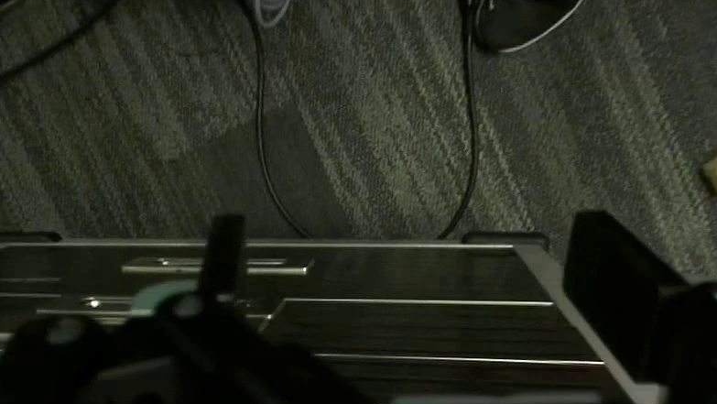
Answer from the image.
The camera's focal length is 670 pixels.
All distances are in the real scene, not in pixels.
Distance (the spot at 318,71, the spot at 6,179) - 55.1 centimeters
the spot at 290,38 distance from lens - 99.7 centimeters
the spot at 665,199 depth estimate - 97.1 centimeters
